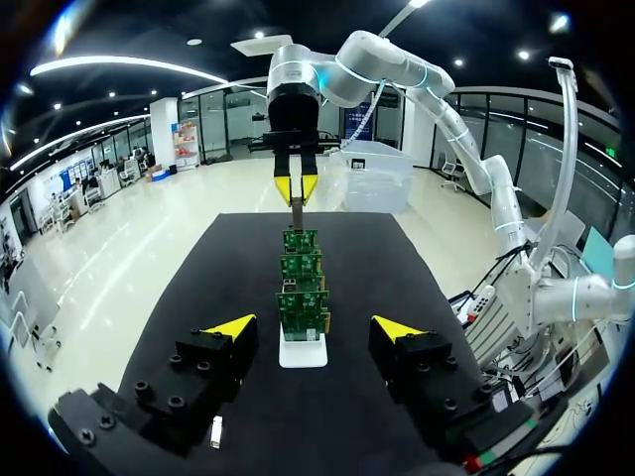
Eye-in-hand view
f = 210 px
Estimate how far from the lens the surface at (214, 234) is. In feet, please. 2.1
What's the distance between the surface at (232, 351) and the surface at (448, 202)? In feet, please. 13.9
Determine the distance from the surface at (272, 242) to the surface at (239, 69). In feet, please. 17.7
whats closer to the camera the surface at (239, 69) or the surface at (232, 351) surface at (232, 351)
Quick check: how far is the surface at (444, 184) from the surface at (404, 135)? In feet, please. 6.0
